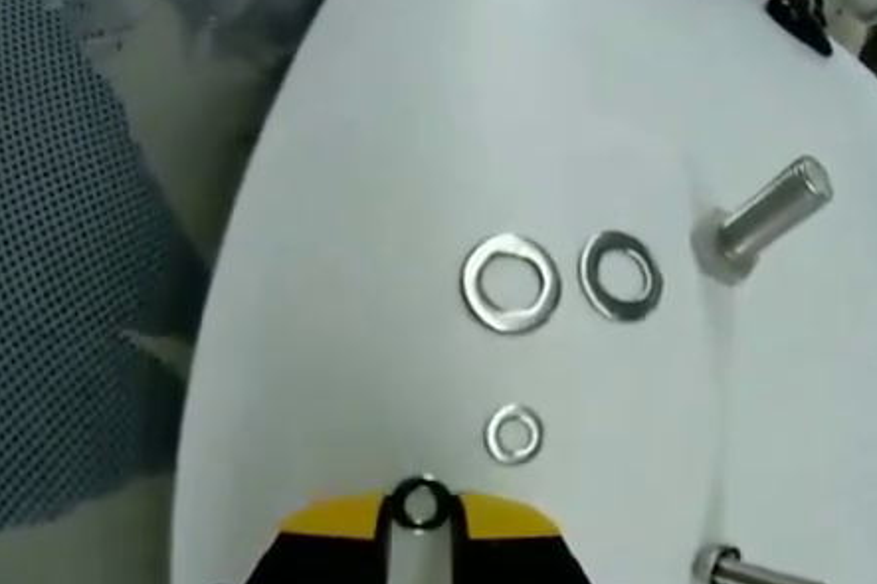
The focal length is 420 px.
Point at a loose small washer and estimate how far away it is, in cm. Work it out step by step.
Position in the image: (513, 430)
Edge pixels: (491, 458), (535, 414)
Size in pixels = sqrt((535 - 491)^2 + (458 - 414)^2) = 62 px
Actual size ≈ 2.0 cm
Distance from the camera = focal length * actual size / size in pixels = 420 * 2.0 / 62 = 13.5 cm
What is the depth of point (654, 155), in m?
0.16
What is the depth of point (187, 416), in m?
0.13
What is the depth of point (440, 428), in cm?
12.9
